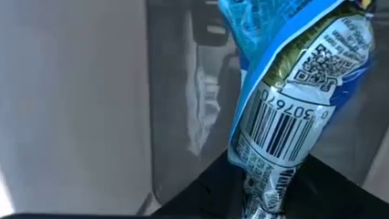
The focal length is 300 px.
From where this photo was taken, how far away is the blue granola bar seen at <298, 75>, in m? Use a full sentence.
The depth of the blue granola bar seen at <298, 75> is 0.063 m.
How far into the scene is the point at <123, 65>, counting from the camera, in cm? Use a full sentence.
The distance between the lens and the point at <123, 65> is 15.4 cm.
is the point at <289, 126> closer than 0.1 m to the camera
yes
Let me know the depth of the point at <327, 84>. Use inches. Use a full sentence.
From the lens, the point at <327, 84> is about 2.5 in away.
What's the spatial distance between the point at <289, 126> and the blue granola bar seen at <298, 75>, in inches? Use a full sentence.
Taking depth into account, the point at <289, 126> and the blue granola bar seen at <298, 75> are 0.5 in apart.
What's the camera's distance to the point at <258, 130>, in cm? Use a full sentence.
Measured from the camera, the point at <258, 130> is 7.3 cm away.
